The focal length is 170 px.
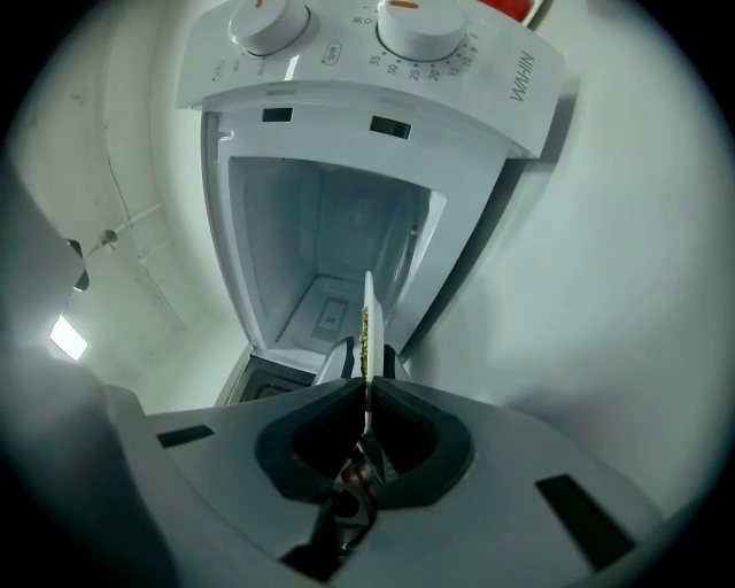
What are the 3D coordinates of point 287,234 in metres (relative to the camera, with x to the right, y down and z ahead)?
(-0.139, -0.100, 0.278)

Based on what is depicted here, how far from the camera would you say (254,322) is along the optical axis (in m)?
0.223

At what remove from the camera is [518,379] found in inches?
2.79

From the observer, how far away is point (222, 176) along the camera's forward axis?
0.349ft

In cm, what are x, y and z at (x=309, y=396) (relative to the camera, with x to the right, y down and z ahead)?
(-2.9, 5.1, 7.5)

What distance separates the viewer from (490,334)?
104 millimetres

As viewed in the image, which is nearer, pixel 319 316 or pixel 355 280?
pixel 319 316

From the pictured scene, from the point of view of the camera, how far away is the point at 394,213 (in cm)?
36.6

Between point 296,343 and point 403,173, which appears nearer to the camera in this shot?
point 403,173

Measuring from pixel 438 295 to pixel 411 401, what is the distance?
0.145 metres

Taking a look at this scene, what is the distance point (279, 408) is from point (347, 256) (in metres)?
0.415

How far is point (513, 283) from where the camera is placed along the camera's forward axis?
3.66 inches

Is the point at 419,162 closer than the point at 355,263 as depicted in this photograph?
Yes

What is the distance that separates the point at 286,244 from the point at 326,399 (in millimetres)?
276

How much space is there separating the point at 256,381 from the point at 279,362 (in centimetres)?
5.1

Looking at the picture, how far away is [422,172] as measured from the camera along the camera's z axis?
3.96 inches

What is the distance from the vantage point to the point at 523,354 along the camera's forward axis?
74 mm

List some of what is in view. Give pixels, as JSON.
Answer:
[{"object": "plate", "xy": [368, 310]}]
